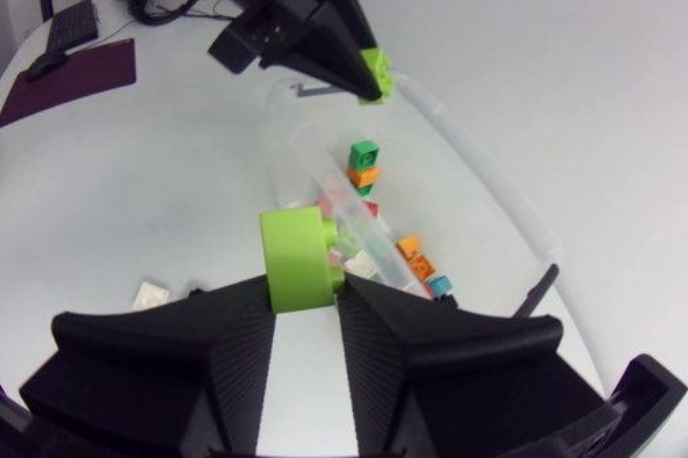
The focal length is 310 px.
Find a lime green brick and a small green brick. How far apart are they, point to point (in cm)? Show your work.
Lime green brick: at (299, 236), depth ≈ 9.4 cm
Small green brick: at (365, 148), depth ≈ 37.9 cm
Difference across the image ≈ 10.3 cm
Depth difference = 37.9 - 9.4 = 28.5 cm
Straight-line distance = √(difference across the image² + depth difference²) = √(10.3² + 28.5²) = 30.3 cm
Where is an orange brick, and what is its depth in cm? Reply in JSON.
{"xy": [365, 178], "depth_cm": 39.9}
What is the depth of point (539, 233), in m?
0.238
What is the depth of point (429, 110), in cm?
32.6
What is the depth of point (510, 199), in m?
0.262
